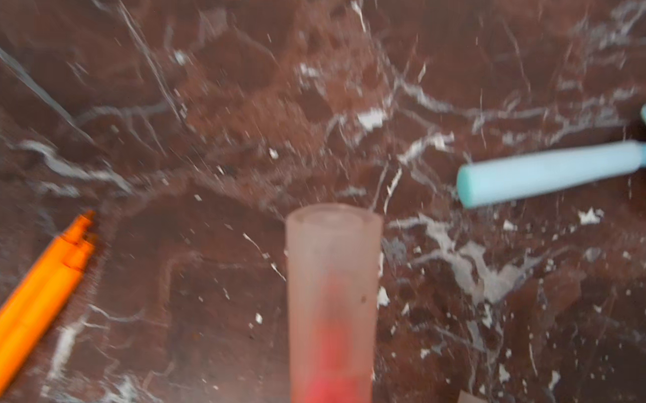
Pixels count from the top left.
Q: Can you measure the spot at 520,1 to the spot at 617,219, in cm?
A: 17.3 centimeters
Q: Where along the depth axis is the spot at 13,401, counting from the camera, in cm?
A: 22.1 centimeters
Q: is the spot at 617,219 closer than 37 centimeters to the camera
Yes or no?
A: yes
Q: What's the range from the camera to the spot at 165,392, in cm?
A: 21.1 centimeters
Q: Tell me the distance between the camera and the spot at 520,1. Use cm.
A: 27.9 centimeters
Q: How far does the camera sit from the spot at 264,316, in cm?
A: 22.0 centimeters
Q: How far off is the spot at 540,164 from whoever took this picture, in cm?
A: 21.0 centimeters
